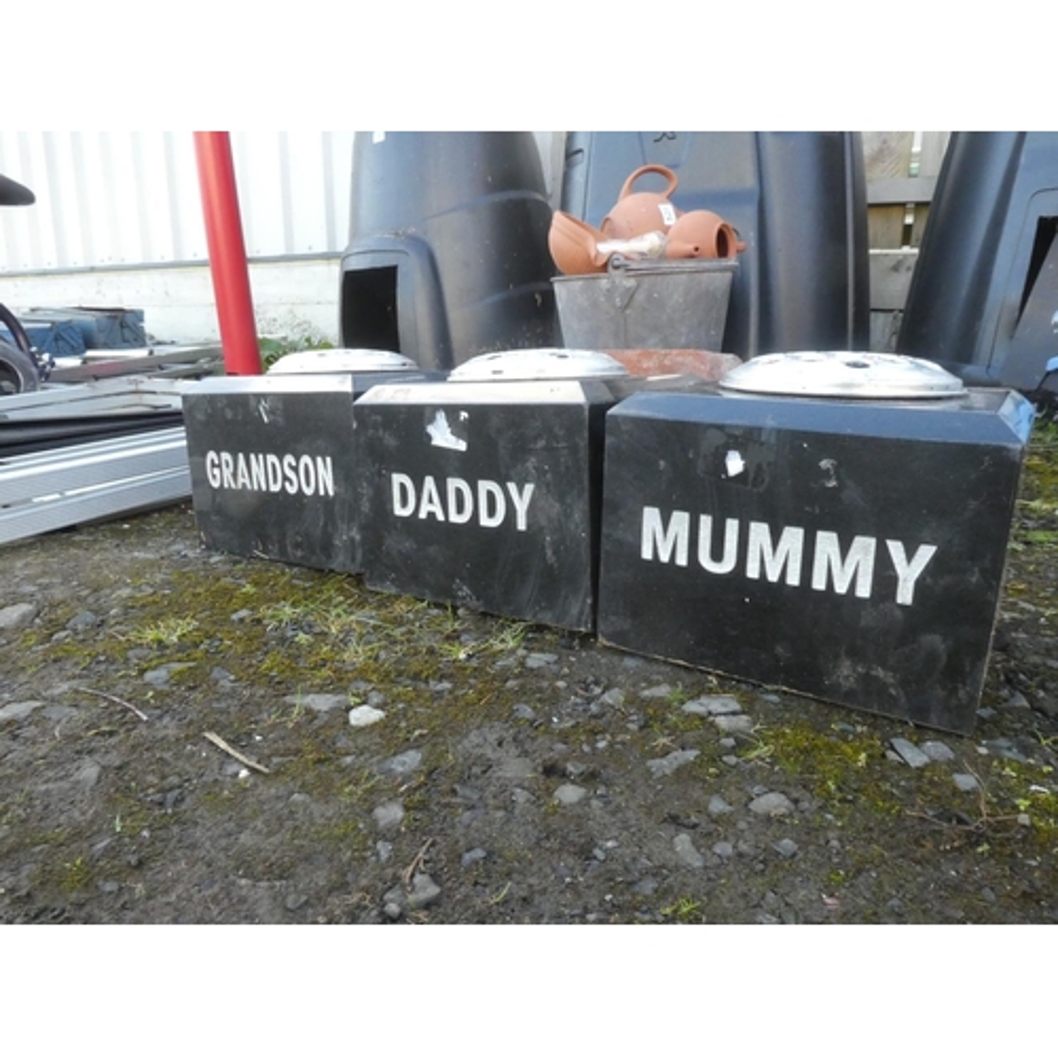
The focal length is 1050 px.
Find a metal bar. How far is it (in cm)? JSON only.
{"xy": [227, 252], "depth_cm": 176.0}
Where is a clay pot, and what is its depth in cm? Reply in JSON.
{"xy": [703, 238], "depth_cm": 152.5}
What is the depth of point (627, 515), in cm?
96.5
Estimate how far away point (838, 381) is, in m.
0.900
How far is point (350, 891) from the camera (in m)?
0.767
